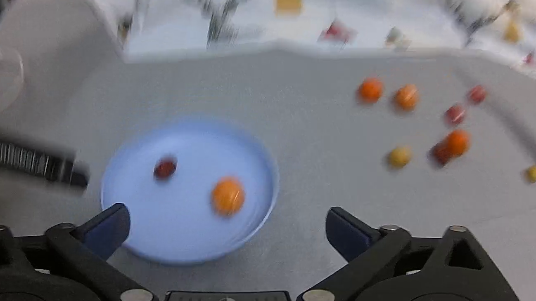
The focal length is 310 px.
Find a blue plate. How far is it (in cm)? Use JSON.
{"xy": [174, 224], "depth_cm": 31.6}
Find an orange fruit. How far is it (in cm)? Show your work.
Position in the image: (227, 196)
Opposite edges: (228, 177), (228, 215)
Size in pixels = 215 - 177 = 38 px
True size ≈ 4.1 cm
Distance = focal length * true size / size in pixels = 310 * 4.1 / 38 = 33.4 cm
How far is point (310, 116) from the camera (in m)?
0.436
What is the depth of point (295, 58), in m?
0.547
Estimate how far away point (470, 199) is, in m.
0.299
